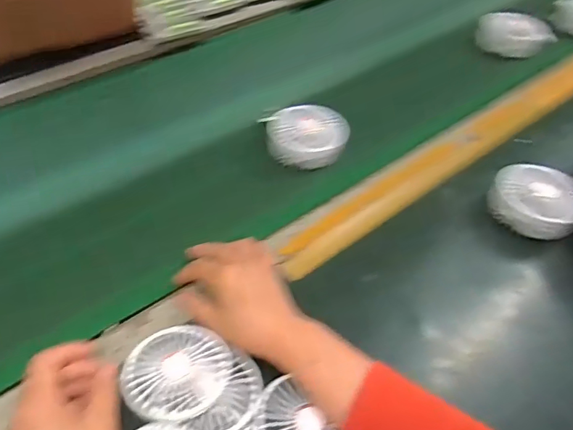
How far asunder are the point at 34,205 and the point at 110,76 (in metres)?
0.275

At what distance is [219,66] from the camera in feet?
2.671

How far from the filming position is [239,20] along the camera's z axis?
0.872m

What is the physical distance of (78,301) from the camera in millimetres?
553

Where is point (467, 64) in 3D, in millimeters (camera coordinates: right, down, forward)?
(304, -255, 859)

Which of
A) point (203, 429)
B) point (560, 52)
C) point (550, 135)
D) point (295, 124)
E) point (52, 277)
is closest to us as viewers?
point (203, 429)

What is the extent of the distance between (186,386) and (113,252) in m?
0.232

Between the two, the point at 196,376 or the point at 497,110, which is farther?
the point at 497,110

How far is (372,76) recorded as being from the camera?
0.881m

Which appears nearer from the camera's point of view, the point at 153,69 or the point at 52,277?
the point at 52,277

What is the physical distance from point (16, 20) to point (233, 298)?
540mm

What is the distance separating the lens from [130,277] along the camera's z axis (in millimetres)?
572

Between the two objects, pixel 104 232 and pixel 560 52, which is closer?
pixel 104 232

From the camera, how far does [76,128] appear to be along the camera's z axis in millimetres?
639

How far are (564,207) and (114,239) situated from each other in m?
0.514

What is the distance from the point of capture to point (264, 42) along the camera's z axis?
0.873m

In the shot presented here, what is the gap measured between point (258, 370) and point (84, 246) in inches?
10.58

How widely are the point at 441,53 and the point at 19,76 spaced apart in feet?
2.250

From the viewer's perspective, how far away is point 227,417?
398mm

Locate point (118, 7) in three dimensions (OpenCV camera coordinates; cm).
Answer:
(-27.3, -33.4, 76.5)

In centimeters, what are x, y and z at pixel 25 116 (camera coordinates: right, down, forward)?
(-36.0, -13.5, 64.1)

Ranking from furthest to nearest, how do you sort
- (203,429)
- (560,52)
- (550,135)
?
(560,52) → (550,135) → (203,429)

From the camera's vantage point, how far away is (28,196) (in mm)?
560
